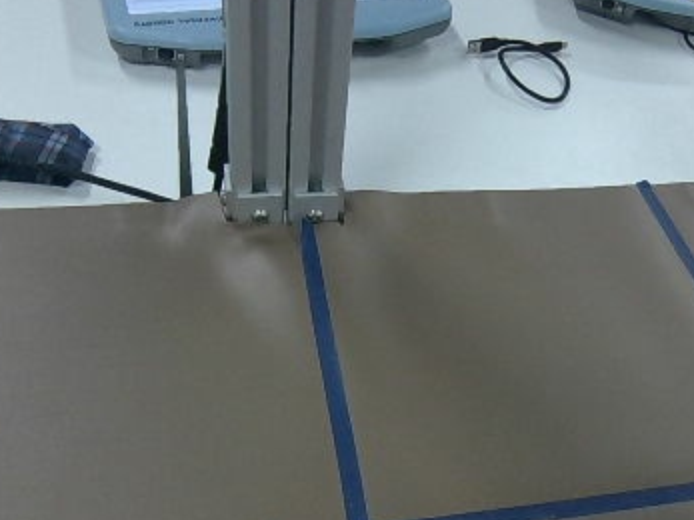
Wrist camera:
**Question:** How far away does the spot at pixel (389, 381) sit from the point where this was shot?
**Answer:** 48.2 cm

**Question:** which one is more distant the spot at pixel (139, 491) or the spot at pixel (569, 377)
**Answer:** The spot at pixel (569, 377)

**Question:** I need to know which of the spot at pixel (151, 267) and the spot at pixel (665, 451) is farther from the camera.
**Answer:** The spot at pixel (151, 267)

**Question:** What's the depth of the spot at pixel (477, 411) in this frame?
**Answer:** 47.1 cm

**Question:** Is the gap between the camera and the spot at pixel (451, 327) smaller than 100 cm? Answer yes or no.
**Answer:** Yes

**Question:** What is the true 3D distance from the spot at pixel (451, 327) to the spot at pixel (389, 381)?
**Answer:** 5.4 cm

